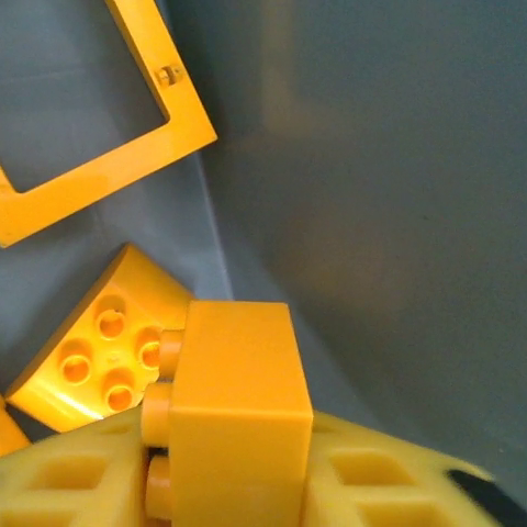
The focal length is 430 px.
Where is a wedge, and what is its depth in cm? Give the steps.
Position in the image: (100, 351)
Edges: (49, 426), (171, 276)
Apparent span = sqrt((171 - 49)^2 + (426 - 276)^2) = 193 px
Actual span: about 5.9 cm
Depth = focal length * actual span / apparent span = 430 * 5.9 / 193 = 13.1 cm
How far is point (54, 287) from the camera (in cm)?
13.9
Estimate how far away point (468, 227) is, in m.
0.063
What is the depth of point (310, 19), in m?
0.080
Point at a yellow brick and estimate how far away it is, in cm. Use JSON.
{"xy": [237, 395], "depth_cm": 6.3}
